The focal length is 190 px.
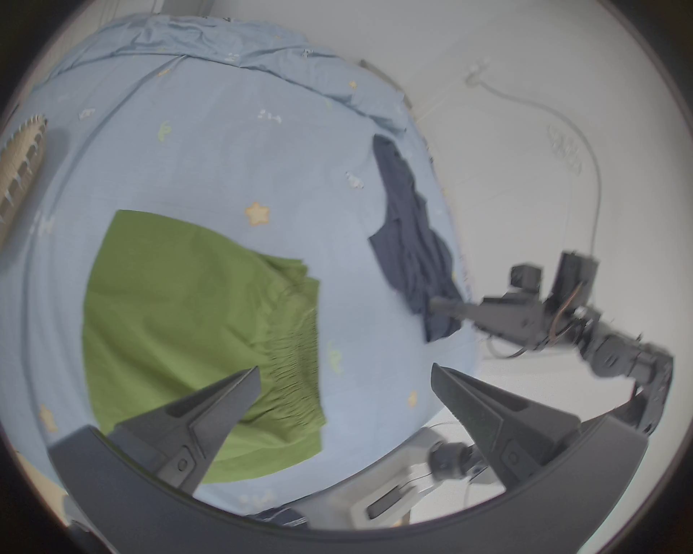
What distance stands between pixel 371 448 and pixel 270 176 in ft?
1.630

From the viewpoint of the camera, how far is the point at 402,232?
1.402ft

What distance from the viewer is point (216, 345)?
0.515 ft

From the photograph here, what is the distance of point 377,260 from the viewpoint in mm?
366

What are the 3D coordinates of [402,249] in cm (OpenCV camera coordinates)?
(12.6, -6.3, 41.0)

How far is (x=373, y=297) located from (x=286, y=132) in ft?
1.211

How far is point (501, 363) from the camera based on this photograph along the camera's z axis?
1.727 feet

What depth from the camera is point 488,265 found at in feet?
1.992

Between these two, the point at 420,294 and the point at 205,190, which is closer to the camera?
the point at 205,190

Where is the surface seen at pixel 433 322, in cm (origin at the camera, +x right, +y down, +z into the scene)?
(20.1, 10.4, 40.2)

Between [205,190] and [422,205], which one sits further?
[422,205]

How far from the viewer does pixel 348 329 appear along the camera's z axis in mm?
292

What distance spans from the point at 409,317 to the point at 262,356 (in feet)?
1.010

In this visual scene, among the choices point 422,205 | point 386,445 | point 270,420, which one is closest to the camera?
point 270,420

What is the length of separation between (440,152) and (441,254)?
670 mm

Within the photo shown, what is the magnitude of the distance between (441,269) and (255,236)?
17.08 inches

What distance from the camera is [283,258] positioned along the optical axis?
0.255 metres

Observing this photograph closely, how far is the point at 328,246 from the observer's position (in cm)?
30.6

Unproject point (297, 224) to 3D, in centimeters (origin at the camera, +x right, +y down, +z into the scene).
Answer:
(-7.5, -8.2, 28.0)

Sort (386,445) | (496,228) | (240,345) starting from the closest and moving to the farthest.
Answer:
(240,345), (386,445), (496,228)

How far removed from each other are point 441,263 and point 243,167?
490mm

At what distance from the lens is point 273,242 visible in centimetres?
25.0

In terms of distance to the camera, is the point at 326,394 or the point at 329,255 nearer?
the point at 326,394
